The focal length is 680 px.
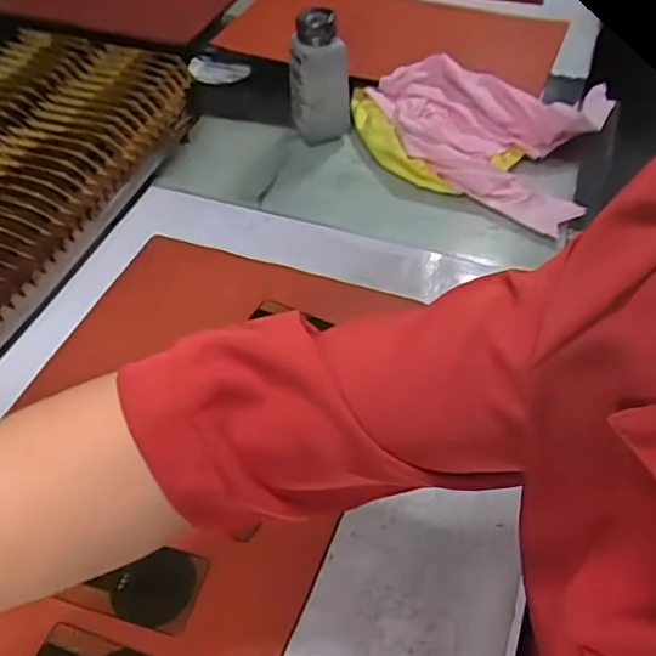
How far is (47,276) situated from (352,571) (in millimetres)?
350

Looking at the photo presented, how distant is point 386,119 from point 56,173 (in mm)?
351

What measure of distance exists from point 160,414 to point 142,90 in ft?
1.479

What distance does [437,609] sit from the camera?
41.4 centimetres

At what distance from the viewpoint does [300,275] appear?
600mm

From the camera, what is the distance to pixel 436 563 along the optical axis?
1.428 ft

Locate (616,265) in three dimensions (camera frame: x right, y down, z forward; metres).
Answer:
(0.092, -0.020, 0.218)

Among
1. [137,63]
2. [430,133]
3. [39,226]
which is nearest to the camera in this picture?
[39,226]

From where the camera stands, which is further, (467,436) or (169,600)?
(169,600)

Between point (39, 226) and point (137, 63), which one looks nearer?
point (39, 226)

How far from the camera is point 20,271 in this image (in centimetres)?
54.1

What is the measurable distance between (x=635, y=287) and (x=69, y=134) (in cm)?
51.1

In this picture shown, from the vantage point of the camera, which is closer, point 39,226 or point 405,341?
point 405,341

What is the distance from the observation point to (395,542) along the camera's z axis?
44.6 cm

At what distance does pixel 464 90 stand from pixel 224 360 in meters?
0.575

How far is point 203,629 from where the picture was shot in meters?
0.398

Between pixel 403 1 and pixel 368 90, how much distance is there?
10.81 inches

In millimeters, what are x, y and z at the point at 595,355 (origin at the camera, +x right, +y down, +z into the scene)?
(88, 9, 223)

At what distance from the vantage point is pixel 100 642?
0.398 m

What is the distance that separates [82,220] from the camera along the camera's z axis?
60.4 centimetres

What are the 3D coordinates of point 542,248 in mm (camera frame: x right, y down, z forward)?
(197, -73, 628)

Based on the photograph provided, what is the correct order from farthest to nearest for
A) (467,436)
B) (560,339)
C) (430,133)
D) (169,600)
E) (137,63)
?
(430,133) → (137,63) → (169,600) → (467,436) → (560,339)

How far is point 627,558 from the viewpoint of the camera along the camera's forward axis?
263mm
